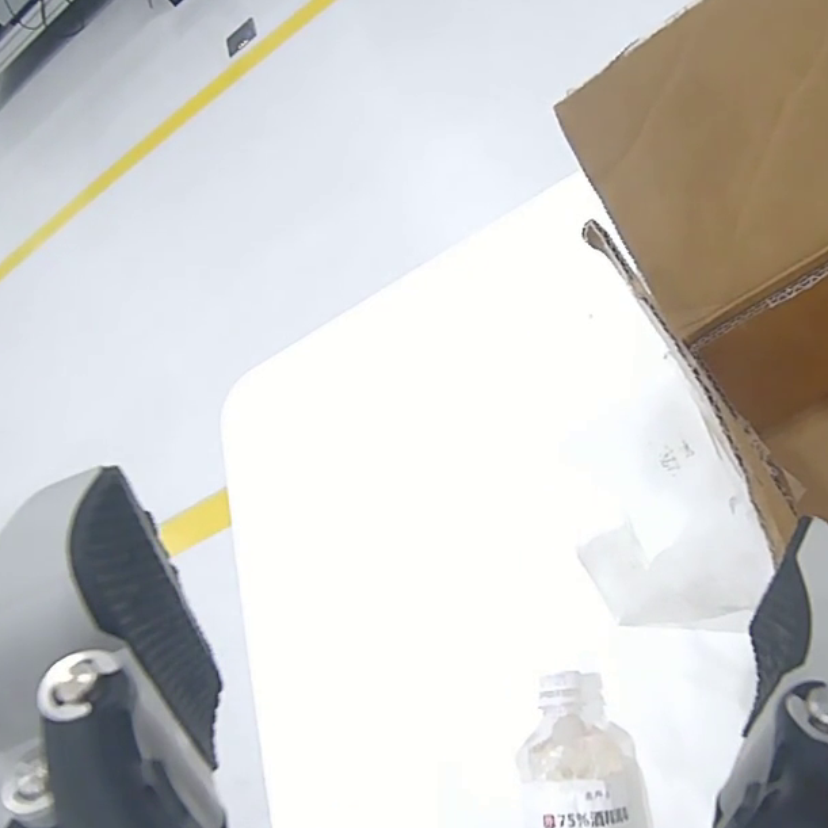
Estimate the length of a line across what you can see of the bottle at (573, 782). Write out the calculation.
Actual size: about 8.2 cm
Endpoints: (522, 790), (640, 773)
Size in the image = sqrt((640 - 522)^2 + (790 - 773)^2) = 119 px
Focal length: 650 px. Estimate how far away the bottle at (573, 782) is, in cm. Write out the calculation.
Distance from the camera = focal length * actual size / size in the image = 650 * 8.2 / 119 = 44.8 cm
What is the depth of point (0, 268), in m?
2.40
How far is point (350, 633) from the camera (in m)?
0.54
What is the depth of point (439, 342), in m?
0.58
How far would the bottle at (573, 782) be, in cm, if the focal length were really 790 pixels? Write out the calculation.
Distance from the camera = focal length * actual size / size in the image = 790 * 8.2 / 119 = 54.4 cm
